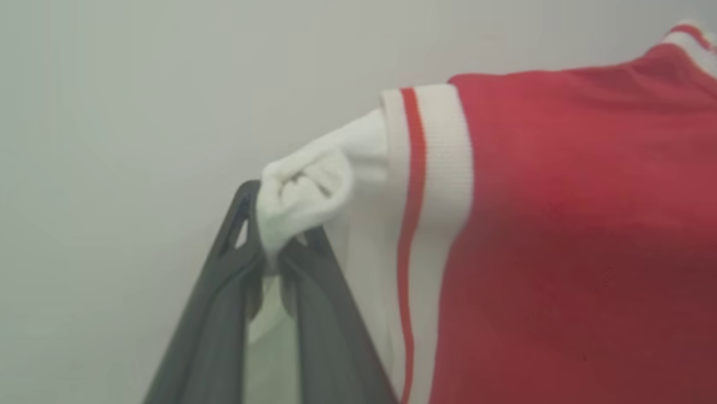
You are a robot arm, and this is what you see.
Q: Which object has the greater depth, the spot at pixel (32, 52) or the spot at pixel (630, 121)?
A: The spot at pixel (630, 121)
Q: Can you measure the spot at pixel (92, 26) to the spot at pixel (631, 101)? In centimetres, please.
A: 28.2 centimetres
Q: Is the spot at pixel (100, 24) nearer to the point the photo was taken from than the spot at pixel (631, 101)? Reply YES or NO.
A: YES
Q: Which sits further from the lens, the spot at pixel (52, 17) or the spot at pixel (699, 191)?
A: The spot at pixel (699, 191)
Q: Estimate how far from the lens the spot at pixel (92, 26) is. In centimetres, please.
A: 19.2 centimetres
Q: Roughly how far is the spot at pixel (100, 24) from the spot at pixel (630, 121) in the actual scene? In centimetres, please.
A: 27.6 centimetres
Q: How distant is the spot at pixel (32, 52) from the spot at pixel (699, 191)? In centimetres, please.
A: 33.6 centimetres
